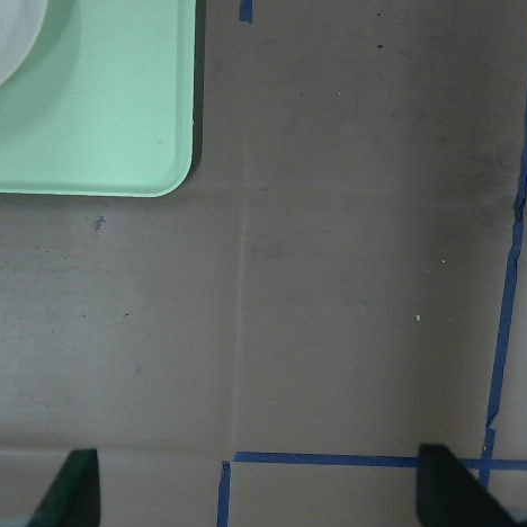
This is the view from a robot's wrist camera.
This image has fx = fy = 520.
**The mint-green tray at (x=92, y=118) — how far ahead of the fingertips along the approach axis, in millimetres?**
approx. 279 mm

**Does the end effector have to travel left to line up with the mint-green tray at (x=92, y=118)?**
yep

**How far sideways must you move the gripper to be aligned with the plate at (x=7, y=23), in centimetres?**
left by 17.9 cm

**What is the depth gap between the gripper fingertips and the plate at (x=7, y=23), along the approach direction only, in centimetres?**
approx. 27.3 cm

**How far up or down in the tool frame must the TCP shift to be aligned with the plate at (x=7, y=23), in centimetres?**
up by 22.7 cm

